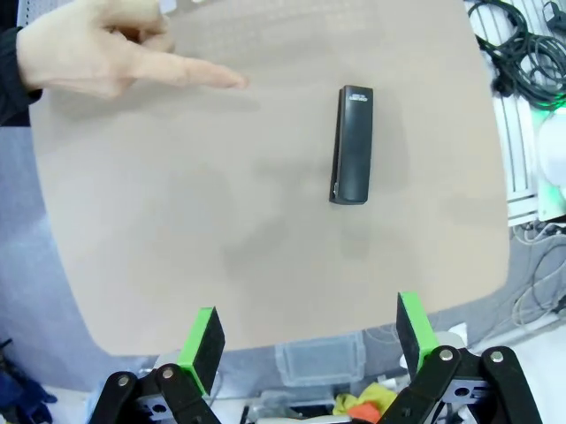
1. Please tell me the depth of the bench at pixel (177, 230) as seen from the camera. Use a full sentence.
In camera coordinates, the bench at pixel (177, 230) has a depth of 36.1cm.
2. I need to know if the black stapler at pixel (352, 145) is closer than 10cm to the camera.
No.
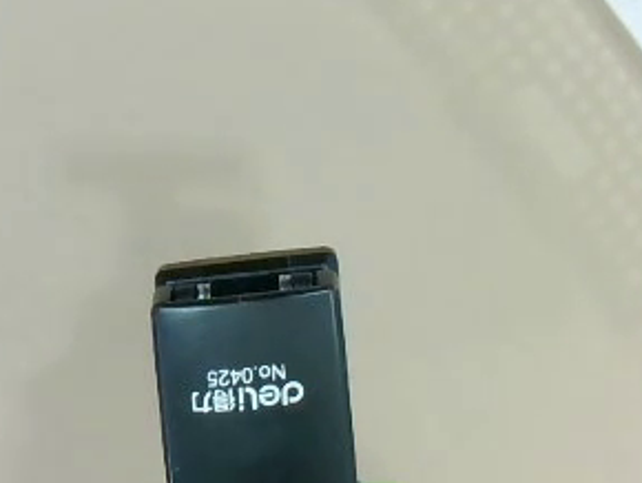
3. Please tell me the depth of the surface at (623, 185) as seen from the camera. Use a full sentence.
In camera coordinates, the surface at (623, 185) has a depth of 39.4cm.
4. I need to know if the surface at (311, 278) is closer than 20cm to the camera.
Yes.
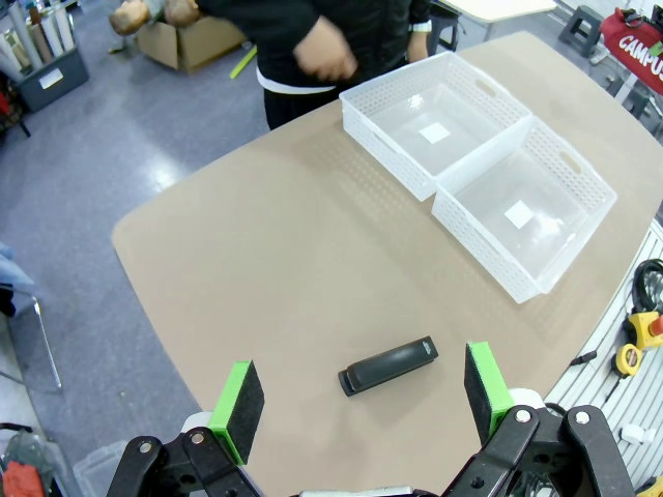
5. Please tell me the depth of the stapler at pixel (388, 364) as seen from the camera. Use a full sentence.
In camera coordinates, the stapler at pixel (388, 364) has a depth of 41.3cm.
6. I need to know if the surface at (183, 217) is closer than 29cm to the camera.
No.
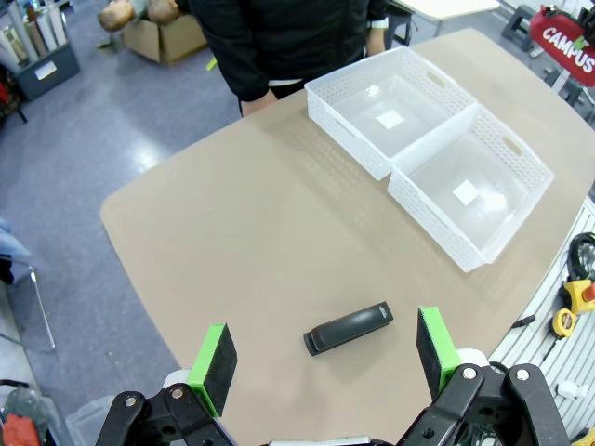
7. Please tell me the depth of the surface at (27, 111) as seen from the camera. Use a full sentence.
In camera coordinates, the surface at (27, 111) has a depth of 191.1cm.
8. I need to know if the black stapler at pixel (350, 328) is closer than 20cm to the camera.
No.
